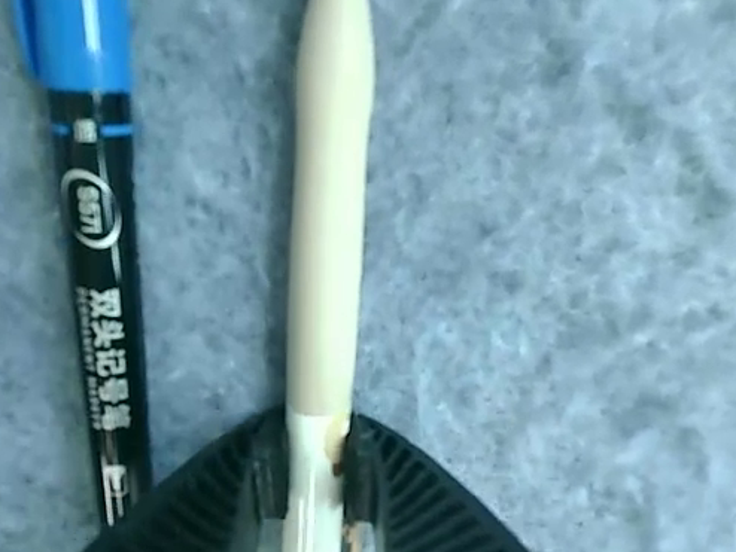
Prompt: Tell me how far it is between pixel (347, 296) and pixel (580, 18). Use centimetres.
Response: 6.5 cm

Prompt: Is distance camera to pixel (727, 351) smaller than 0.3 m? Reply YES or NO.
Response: YES

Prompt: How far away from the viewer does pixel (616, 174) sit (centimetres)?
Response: 13.1 cm

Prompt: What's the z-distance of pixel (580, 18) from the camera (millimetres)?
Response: 124 mm

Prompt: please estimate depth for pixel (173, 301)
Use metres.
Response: 0.139 m

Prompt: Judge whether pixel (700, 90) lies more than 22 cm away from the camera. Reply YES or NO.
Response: NO

